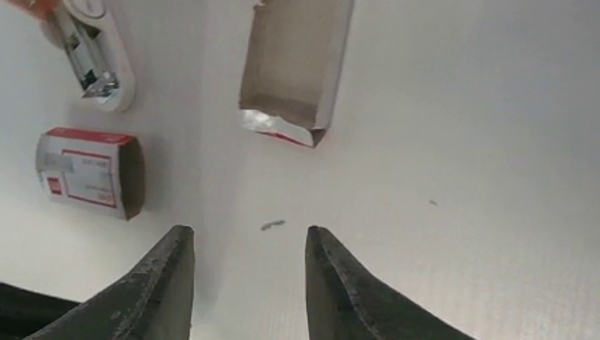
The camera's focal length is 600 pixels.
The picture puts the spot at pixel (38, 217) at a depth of 13.9 in.
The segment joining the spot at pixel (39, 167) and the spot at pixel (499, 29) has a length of 9.6 in.
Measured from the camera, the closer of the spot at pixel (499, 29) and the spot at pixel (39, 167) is the spot at pixel (499, 29).
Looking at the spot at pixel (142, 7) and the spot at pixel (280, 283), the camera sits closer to the spot at pixel (280, 283).
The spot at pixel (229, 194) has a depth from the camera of 10.2 in.
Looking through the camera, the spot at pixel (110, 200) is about 11.2 in away.
